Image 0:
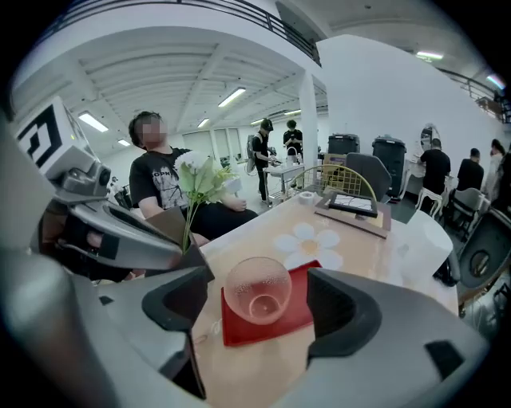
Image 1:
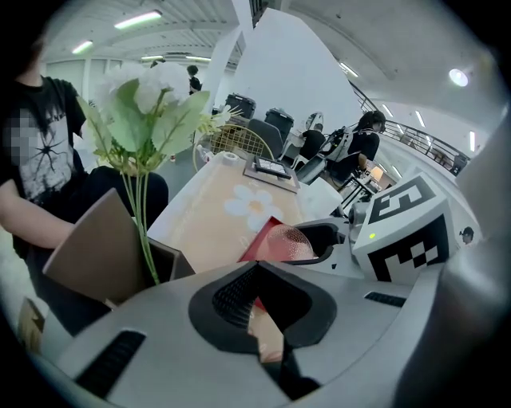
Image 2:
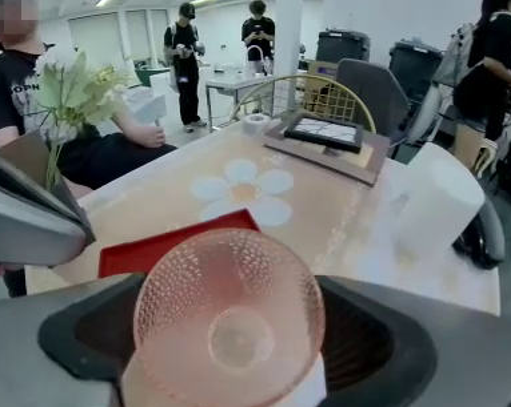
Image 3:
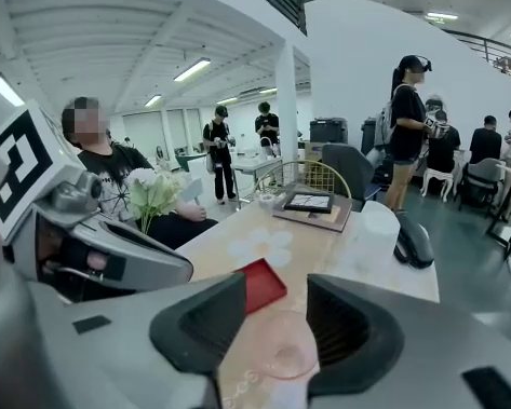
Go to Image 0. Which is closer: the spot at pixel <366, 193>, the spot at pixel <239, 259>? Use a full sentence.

Comparing the spot at pixel <366, 193> with the spot at pixel <239, 259>, the nearer to the camera is the spot at pixel <239, 259>.

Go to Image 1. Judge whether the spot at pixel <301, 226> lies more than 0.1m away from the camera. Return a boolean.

True

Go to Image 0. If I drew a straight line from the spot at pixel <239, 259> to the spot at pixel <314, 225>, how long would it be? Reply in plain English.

Straight-line distance, the spot at pixel <239, 259> to the spot at pixel <314, 225>: 0.242m.

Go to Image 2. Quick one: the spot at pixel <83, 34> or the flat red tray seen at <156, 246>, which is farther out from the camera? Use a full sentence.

Of the flat red tray seen at <156, 246> and the spot at pixel <83, 34>, the camera is farther from the spot at pixel <83, 34>.

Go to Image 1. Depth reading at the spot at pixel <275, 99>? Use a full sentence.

The spot at pixel <275, 99> sits 2.174m from the camera.

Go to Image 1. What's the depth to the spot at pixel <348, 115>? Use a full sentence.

Seen from the camera, the spot at pixel <348, 115> lies at a depth of 2.376m.

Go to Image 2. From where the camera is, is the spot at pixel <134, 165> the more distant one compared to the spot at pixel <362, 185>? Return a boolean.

True

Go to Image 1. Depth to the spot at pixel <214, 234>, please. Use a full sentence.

Measured from the camera, the spot at pixel <214, 234> is 0.241m away.

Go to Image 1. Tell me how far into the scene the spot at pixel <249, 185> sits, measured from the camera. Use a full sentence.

The depth of the spot at pixel <249, 185> is 0.409m.

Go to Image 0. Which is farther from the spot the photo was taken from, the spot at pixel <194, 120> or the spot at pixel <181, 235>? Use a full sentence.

Comparing how far the spot at pixel <194, 120> and the spot at pixel <181, 235> are from the camera, the farther is the spot at pixel <194, 120>.

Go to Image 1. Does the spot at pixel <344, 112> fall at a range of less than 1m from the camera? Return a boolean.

False

